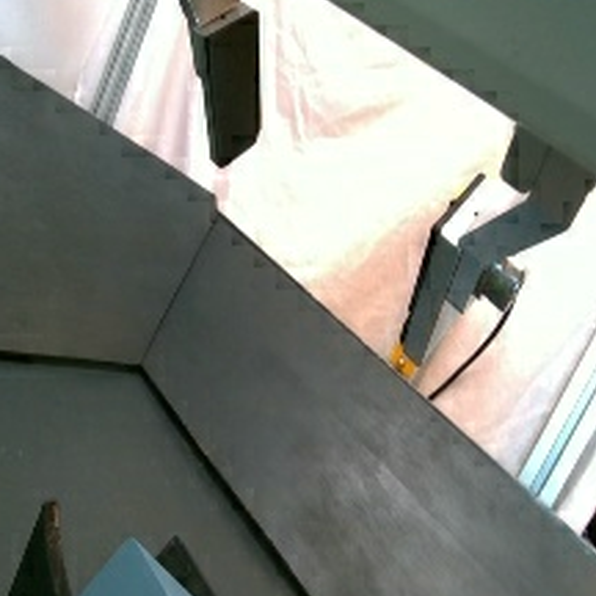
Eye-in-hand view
Input: Estimate the camera's range to the point at (x=578, y=299). [inches] Answer in a sentence.
Output: It's 19.5 in away.
Input: How far is the point at (x=462, y=572) located from the point at (x=191, y=365)? [inches] Tell me briefly.
Output: Roughly 12.1 in.
Input: How far into the scene is the point at (x=216, y=580), counting from the camera? [inches] Answer in a sentence.
Output: It's about 12.5 in away.
Input: How far off is the point at (x=191, y=365) from whoever took this picture? [inches] Tell me briefly.
Output: Around 18.9 in.
Input: Let me know how far beyond the point at (x=553, y=553) the point at (x=291, y=20) sits along the viewing direction. [inches] Tell me briefly.
Output: Roughly 15.7 in farther from the camera.
Input: What depth does the camera see the point at (x=462, y=572) at? [inches] Tell me briefly.
Output: Close to 14.3 in.
